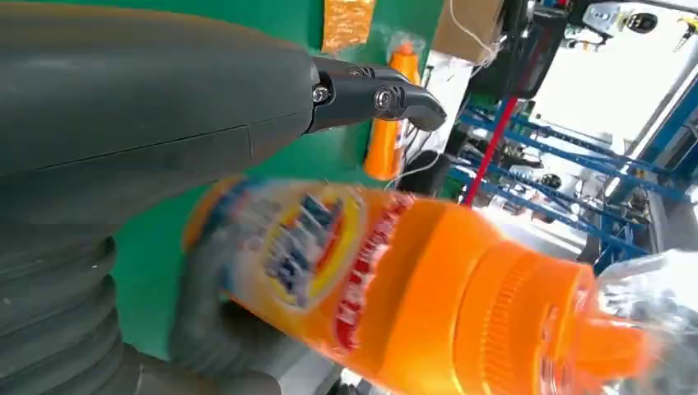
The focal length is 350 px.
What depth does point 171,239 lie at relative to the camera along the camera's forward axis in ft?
1.29

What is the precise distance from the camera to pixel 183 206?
0.39m
